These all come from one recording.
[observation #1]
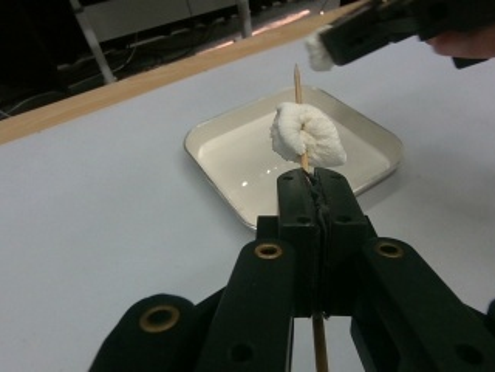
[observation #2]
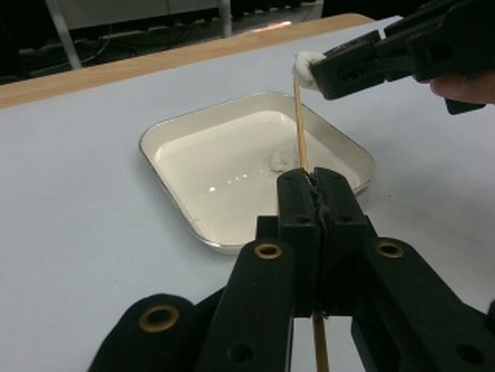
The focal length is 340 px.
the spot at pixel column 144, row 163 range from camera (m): 0.29
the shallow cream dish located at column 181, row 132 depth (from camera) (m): 0.31
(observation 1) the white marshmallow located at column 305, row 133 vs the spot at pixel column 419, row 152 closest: white marshmallow located at column 305, row 133
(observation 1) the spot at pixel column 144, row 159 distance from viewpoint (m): 0.33
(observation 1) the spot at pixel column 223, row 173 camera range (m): 0.30
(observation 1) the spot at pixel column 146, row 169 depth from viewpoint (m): 0.31
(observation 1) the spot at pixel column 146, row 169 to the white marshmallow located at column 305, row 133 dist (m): 0.24
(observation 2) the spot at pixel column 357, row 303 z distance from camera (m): 0.08
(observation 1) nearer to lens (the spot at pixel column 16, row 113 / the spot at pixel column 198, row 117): spot at pixel column 198, row 117
